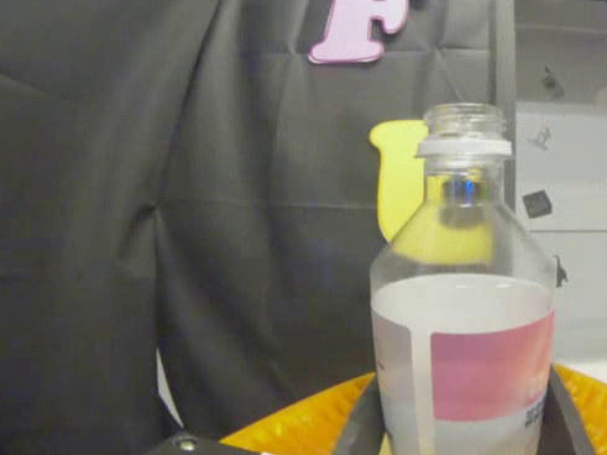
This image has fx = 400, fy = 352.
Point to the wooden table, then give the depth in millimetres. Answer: I don't see any wooden table in this image.
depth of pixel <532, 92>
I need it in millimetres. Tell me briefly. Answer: Depth: 513 mm.
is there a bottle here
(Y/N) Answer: Y
